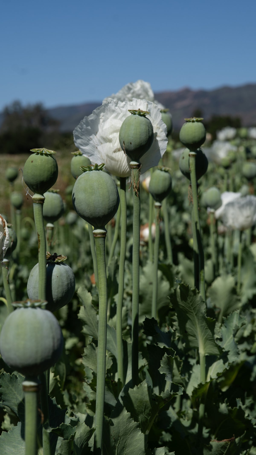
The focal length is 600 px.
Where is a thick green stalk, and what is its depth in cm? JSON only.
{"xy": [135, 268], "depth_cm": 67.9}
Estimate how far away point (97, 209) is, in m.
0.55
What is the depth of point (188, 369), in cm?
87.5
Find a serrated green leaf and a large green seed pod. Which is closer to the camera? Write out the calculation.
Serrated green leaf: at (195, 320), depth: about 79.0 cm
Large green seed pod: at (95, 196), depth: about 55.1 cm
Comparison: 55.1 < 79.0
Answer: large green seed pod
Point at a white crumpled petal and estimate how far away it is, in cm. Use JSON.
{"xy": [108, 131], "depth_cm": 68.2}
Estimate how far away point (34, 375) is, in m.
0.48
